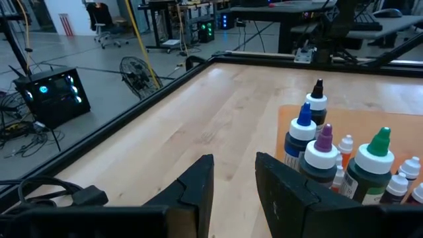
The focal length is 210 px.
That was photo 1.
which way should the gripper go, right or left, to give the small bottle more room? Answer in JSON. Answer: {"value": "left"}
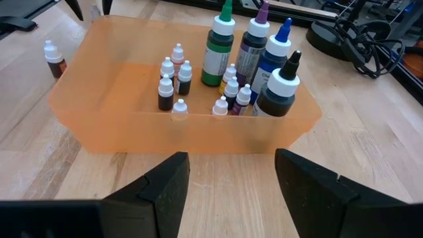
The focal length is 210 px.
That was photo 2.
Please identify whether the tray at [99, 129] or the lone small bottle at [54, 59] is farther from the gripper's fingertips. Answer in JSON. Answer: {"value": "lone small bottle"}
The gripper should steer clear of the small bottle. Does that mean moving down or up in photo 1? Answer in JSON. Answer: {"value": "up"}
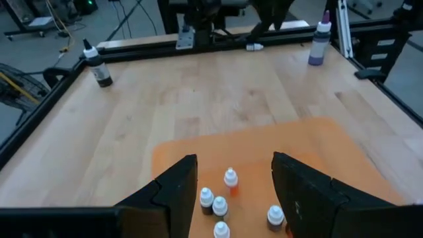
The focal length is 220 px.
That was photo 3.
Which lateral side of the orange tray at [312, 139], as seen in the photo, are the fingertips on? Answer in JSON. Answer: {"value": "left"}
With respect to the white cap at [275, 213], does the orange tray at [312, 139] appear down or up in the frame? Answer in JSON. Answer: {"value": "up"}
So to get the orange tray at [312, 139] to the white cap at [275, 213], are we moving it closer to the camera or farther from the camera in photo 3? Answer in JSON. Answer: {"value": "closer"}
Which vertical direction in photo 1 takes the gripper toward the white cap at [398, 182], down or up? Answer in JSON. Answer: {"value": "down"}
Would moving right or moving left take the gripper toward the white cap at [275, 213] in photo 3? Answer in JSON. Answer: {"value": "right"}
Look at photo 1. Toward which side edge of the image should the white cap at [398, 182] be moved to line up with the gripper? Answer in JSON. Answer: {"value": "left"}
